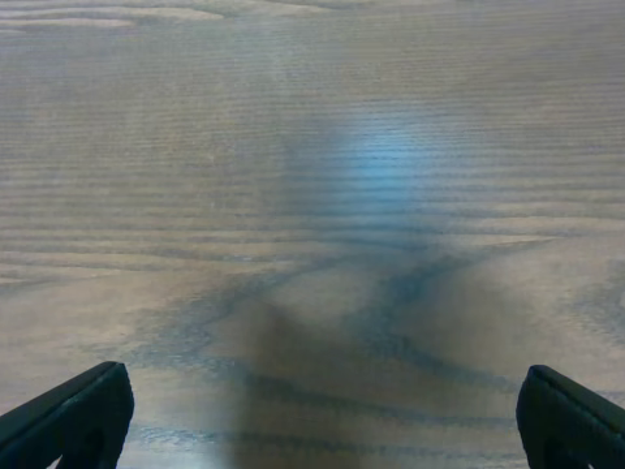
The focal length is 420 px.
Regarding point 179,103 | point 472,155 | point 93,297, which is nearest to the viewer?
point 93,297

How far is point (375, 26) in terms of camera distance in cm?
27.8

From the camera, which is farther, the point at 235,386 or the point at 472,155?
the point at 472,155

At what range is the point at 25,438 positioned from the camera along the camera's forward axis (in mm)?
64

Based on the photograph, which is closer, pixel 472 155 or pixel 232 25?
pixel 472 155

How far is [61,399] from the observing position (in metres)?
0.07

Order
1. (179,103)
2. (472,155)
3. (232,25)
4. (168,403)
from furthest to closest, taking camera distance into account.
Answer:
(232,25) → (179,103) → (472,155) → (168,403)

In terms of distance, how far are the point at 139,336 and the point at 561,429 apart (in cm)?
17.8

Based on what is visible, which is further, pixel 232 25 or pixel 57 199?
pixel 232 25

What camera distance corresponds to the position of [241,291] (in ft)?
0.68

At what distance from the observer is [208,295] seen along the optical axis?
0.21 metres

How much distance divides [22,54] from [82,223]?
145mm

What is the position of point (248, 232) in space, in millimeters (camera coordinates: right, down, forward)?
(-33, -1, 220)

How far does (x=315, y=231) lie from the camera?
0.22 metres

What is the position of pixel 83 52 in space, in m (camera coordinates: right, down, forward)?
(-0.151, -0.120, 0.281)

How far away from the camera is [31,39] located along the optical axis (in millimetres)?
289

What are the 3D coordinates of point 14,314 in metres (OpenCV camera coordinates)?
(-0.146, 0.039, 0.208)

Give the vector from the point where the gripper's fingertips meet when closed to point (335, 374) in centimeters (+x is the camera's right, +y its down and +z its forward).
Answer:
(0.9, 2.9, 9.4)

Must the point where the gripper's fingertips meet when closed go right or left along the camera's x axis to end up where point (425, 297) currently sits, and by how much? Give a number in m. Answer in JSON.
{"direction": "right", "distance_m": 0.053}

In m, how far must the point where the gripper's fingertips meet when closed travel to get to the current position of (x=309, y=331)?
0.10

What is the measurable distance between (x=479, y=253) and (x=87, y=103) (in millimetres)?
246

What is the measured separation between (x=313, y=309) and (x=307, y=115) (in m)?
0.12

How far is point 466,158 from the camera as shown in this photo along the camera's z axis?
9.14 inches

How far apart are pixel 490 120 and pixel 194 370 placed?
0.682 feet

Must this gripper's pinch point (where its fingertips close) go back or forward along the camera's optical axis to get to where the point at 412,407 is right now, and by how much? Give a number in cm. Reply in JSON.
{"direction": "forward", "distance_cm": 8.6}

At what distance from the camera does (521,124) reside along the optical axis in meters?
0.24

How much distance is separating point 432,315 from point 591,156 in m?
0.13
